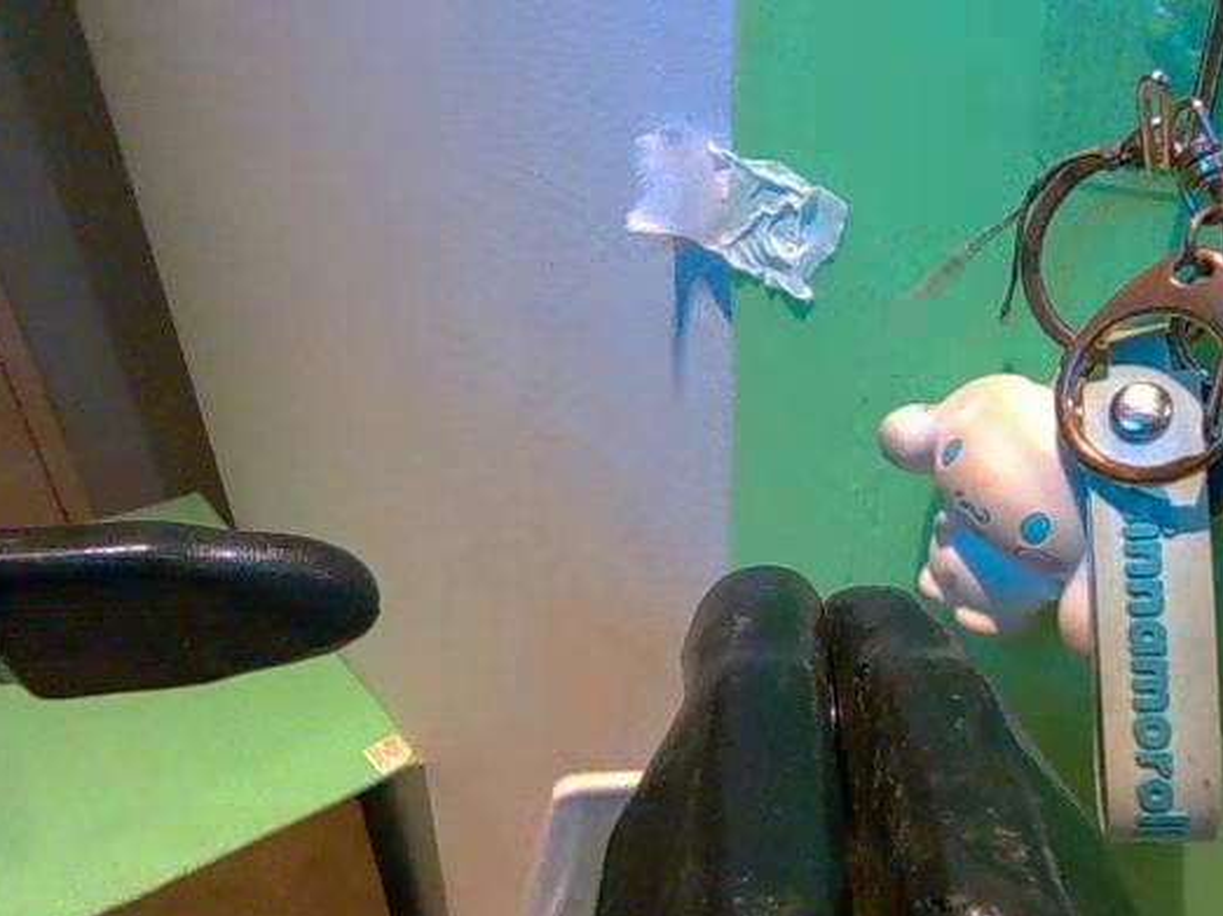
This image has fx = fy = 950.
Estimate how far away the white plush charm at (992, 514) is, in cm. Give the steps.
Actual size ≈ 4.0 cm
Edge pixels: (959, 389), (1023, 628)
Apparent size = √((1023 - 959)² + (628 - 389)²) = 247 px
Distance from the camera = focal length × actual size / apparent size = 950 × 4.0 / 247 = 15.4 cm
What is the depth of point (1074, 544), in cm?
13.8
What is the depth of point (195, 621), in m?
0.146
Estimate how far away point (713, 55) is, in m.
0.199
